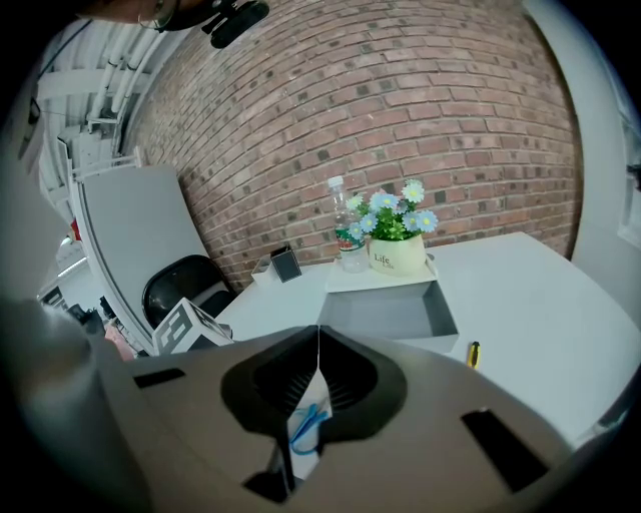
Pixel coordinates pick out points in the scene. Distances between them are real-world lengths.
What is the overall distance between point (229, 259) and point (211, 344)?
84.4 cm

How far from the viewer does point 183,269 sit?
566 mm

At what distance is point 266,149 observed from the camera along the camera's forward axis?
0.507m

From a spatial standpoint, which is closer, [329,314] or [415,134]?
[329,314]

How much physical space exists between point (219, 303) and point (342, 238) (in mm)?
771

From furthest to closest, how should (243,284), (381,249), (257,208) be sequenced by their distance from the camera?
(243,284) > (257,208) > (381,249)

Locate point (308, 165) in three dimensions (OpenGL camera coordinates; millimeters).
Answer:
(-48, 315, -502)

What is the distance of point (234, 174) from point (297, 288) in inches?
22.53

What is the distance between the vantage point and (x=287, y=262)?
0.576 meters

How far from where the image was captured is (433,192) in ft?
1.410

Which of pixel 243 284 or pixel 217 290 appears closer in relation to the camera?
pixel 217 290

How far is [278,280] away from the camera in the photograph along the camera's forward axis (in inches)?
24.95

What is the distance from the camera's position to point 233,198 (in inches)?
25.21

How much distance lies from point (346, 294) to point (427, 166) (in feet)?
1.583

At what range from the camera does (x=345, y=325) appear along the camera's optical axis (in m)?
0.310

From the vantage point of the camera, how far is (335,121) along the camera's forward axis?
413 mm

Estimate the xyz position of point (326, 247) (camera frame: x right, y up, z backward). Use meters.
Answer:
(0.016, 0.021, -0.629)

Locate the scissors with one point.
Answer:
(299,429)
